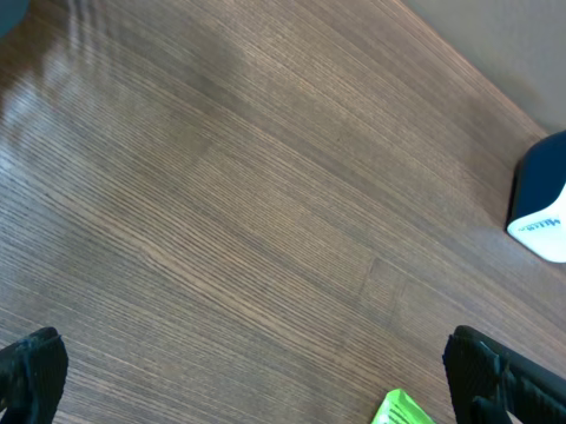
Which is nearest the camera out of the spot at pixel 270,273 and the spot at pixel 528,320? Answer in a sentence.
=> Of the spot at pixel 270,273 and the spot at pixel 528,320, the lower depth value goes to the spot at pixel 270,273.
What's the depth to the spot at pixel 15,360 (cm)? No need to be exact. Answer in a sentence.
=> By my estimate, the spot at pixel 15,360 is 7 cm from the camera.
In this image, which is closer: the spot at pixel 564,222 or the spot at pixel 45,158? Answer in a sentence.
=> In this photo, of the spot at pixel 564,222 and the spot at pixel 45,158, the one closer to the camera is the spot at pixel 45,158.
